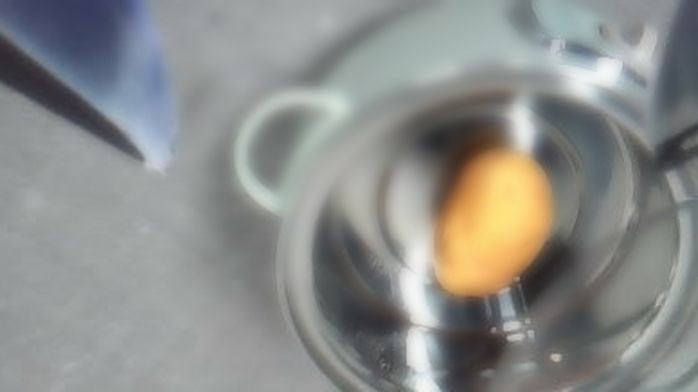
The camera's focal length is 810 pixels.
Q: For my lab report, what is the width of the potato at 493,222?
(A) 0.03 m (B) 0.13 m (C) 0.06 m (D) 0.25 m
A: C
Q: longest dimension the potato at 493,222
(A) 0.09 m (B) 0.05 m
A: A
